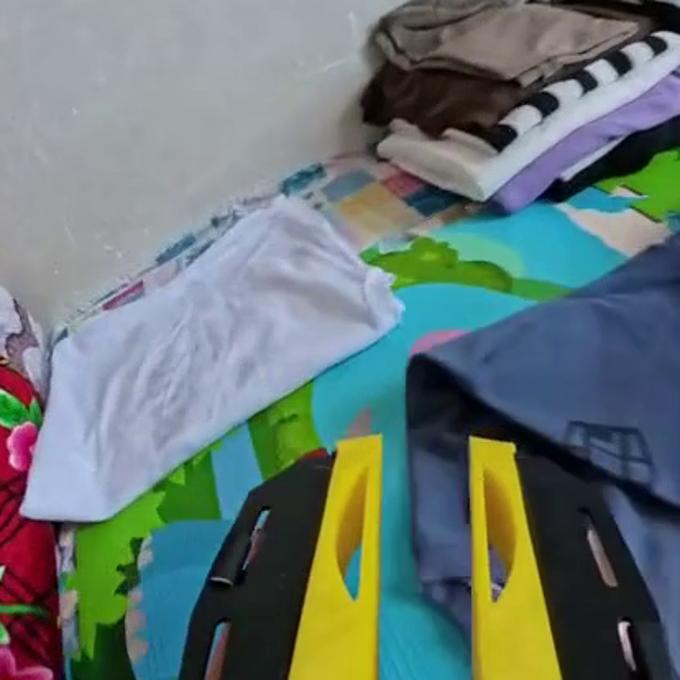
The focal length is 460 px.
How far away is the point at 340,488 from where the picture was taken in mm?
99

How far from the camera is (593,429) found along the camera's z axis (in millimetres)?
265

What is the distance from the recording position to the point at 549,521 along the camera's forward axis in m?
0.08

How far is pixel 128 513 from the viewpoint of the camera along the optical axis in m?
0.38

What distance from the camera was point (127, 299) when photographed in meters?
0.67

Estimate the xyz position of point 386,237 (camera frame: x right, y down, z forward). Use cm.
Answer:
(5.1, -11.9, 53.3)

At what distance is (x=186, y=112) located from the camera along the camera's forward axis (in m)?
0.61

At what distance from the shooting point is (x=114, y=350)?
0.56m

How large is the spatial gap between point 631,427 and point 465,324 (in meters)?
0.17

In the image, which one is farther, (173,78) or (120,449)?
(173,78)

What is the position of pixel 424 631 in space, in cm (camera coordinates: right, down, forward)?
(4.4, 16.9, 23.0)

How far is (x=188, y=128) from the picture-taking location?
2.063 feet

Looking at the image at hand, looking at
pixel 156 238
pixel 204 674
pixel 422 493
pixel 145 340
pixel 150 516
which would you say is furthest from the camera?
pixel 156 238

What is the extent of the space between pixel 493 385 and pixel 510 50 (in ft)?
1.40

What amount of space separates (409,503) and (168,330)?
1.210 feet

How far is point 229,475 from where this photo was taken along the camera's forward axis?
0.37m

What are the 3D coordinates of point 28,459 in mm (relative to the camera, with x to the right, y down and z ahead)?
(-320, 101, 409)

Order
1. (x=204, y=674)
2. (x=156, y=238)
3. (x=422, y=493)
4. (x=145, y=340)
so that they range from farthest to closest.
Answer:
1. (x=156, y=238)
2. (x=145, y=340)
3. (x=422, y=493)
4. (x=204, y=674)

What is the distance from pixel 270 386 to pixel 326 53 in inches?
20.20

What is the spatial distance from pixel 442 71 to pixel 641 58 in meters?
0.24

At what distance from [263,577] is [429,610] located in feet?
0.68

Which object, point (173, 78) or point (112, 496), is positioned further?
point (173, 78)

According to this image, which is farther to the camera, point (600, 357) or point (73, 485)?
point (73, 485)
